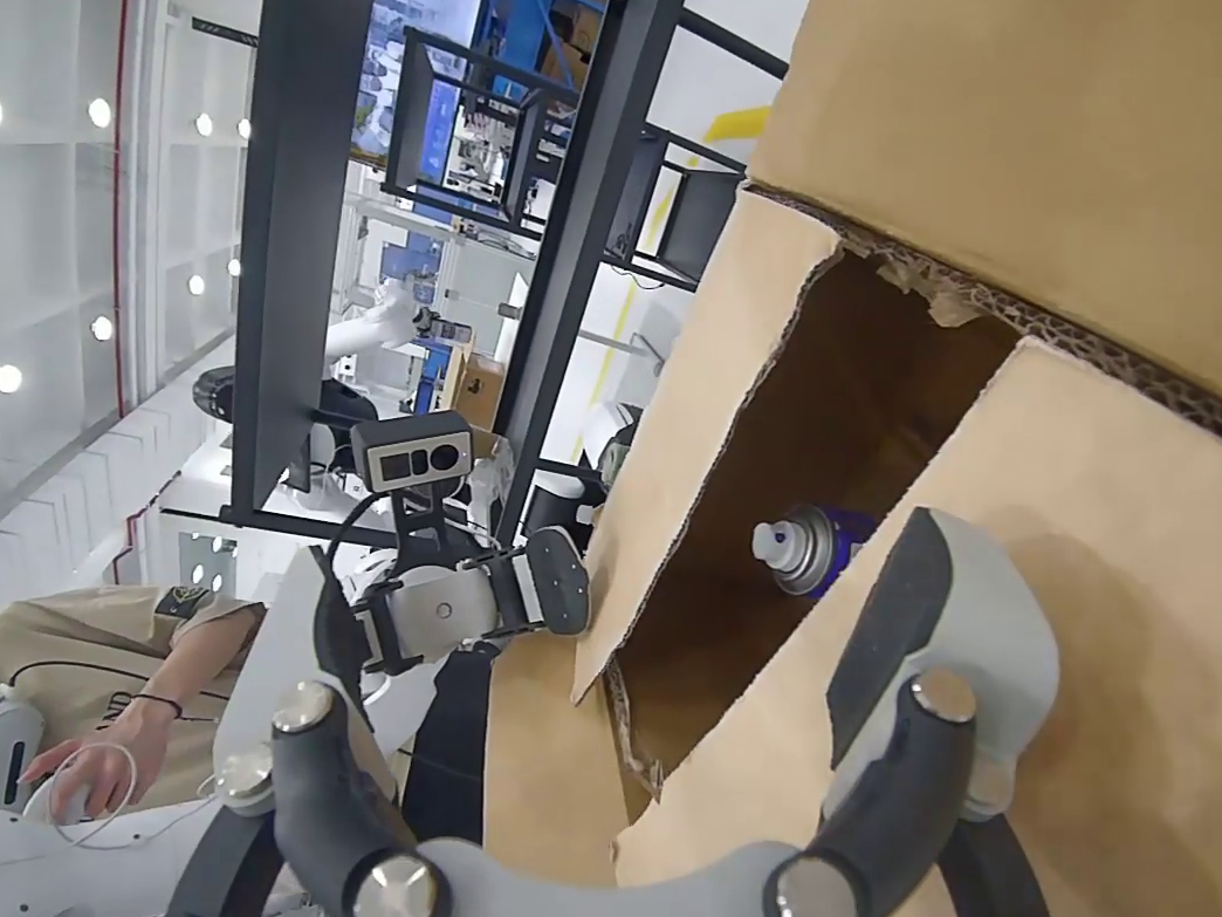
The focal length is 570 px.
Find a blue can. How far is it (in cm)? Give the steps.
Position in the image: (797, 553)
Endpoints: (774, 579), (832, 508)
Apparent span = √((832 - 774)² + (579 - 508)²) = 92 px
Actual span ≈ 4.1 cm
Distance from the camera = focal length × actual span / apparent span = 570 × 4.1 / 92 = 25.4 cm
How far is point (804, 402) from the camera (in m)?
0.285
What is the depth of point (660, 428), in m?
0.288
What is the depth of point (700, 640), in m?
0.346
